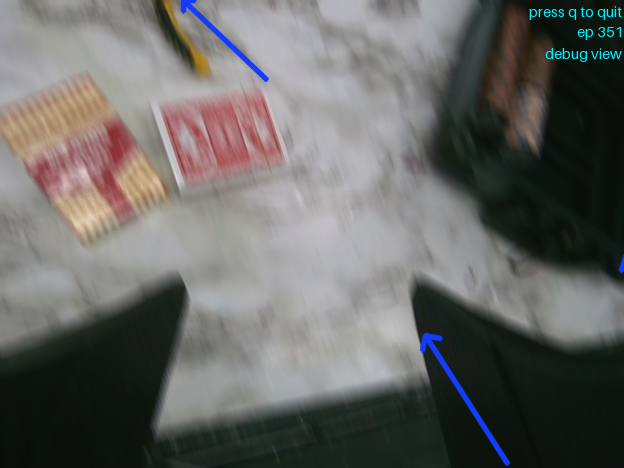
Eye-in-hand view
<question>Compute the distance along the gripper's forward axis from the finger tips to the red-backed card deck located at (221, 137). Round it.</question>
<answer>about 6 inches</answer>
